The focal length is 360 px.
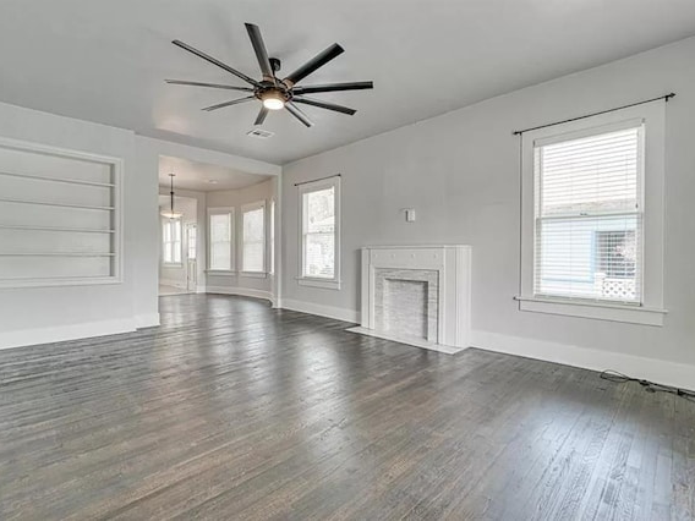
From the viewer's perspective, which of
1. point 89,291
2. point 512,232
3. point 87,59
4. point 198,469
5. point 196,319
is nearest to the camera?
point 198,469

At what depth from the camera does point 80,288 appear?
191 inches

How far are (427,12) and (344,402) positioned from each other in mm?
2945

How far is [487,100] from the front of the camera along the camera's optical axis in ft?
13.7

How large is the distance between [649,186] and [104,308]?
255 inches

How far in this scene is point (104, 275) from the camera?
5157 mm

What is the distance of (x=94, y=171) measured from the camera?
16.8 feet

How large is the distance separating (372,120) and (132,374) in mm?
4059

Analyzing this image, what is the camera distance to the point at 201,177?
8247 millimetres

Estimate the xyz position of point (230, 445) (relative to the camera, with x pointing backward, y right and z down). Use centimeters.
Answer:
(-208, -68, 108)

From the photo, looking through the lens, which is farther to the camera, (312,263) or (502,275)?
(312,263)

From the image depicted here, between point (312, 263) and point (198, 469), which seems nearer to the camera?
point (198, 469)

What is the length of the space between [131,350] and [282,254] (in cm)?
358

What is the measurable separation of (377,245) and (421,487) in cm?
399

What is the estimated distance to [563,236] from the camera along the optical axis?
12.1ft

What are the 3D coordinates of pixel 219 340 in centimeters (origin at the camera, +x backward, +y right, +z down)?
(-458, -163, 102)

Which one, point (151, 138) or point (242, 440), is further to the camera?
point (151, 138)

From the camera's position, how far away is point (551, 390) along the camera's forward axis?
297 cm

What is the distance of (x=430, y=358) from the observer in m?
3.84

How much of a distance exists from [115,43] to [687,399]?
542 cm

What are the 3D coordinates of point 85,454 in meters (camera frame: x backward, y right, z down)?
(-1.99, -1.46, 1.08)

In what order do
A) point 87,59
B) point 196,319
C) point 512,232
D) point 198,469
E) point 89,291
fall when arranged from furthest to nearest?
point 196,319
point 89,291
point 512,232
point 87,59
point 198,469

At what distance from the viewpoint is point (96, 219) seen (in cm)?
515
